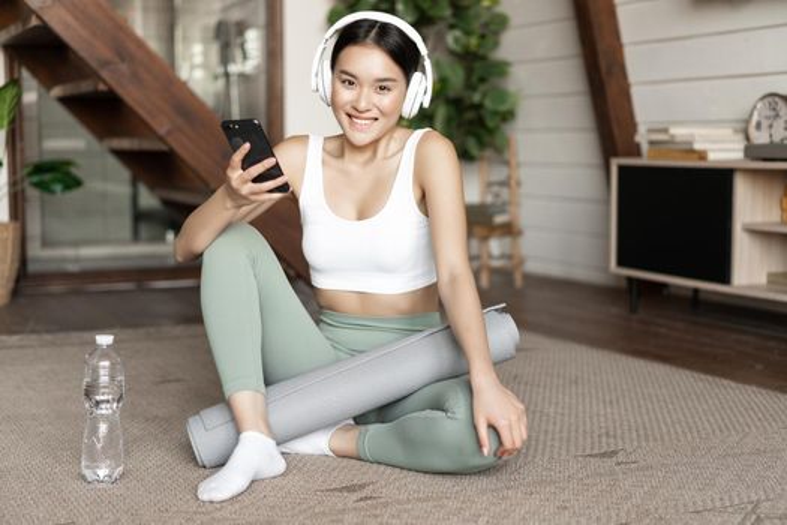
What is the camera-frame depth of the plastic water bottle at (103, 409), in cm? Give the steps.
Edges: (103, 334), (102, 483)
True span across the view ≈ 25.4 cm
Apparent span = √((103 - 102)² + (483 - 334)²) = 149 px
Focal length ≈ 1110 px
Distance from the camera = focal length × true span / apparent span = 1110 × 25.4 / 149 = 189.2 cm
